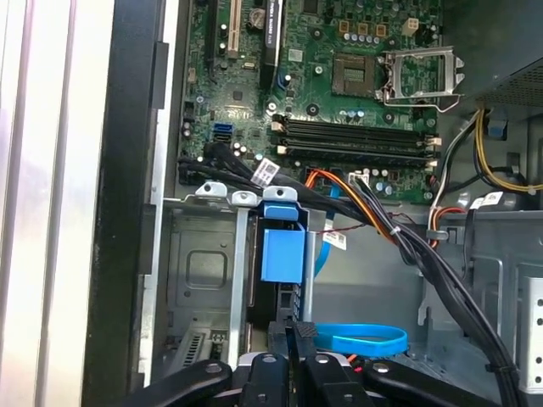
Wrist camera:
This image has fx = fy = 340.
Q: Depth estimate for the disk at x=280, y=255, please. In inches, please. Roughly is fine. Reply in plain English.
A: Roughly 7 inches.
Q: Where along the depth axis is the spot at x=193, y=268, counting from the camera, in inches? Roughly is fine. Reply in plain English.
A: Estimated at 12 inches.
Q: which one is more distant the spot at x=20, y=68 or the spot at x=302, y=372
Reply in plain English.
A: It's the spot at x=20, y=68.
